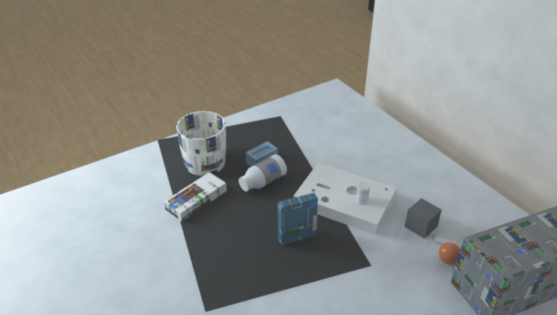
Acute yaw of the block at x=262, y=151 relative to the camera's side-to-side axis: 40°
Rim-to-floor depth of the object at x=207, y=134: 9.7 centimeters
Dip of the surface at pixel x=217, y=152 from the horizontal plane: 86°
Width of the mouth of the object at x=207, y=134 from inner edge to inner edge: 9.6 centimeters
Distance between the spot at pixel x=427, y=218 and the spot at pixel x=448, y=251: 7.6 centimeters
